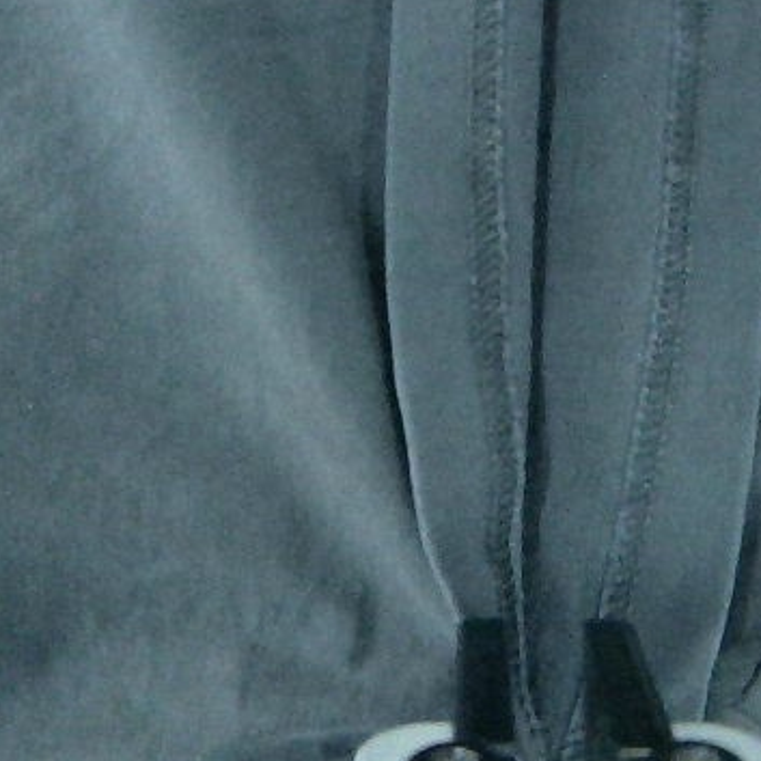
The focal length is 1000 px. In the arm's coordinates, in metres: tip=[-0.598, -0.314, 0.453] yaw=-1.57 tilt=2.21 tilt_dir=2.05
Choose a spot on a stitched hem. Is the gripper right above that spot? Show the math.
Stitched hem: pixel (596, 343)
Spot straight below the gripper: (546, 686)
Offset right in the picture ~ -0.013 m, after correcting for the viewing angle (in raw pixels, the point is right of the landing spot)
Offset up in the picture ~ -0.064 m, after correcting for the viewing angle (in raw pixels, the point is above the landing spot)
Picture right, in the arm's axes = (cos(yaw), sin(yaw)) = (cos(-1.57), sin(-1.57)) = (0.001, -1.000)
Picture up, in the arm's axes = (-sin(yaw), cos(yaw)) = (1.000, 0.001)
Move = offset right * picture right + offset up * picture up = -0.013 * (0.001, -1.000) + (-0.064) * (1.000, 0.001) = (-0.064, 0.013) m
New position = tip + move = (-0.598, -0.314) + (-0.064, 0.013) = (-0.662, -0.301) m
Distance to move = sqrt((-0.064)**2 + 0.013**2) = 0.065 m
Lined up (within 0.02 m)? 0.065 >= 0.02, so no
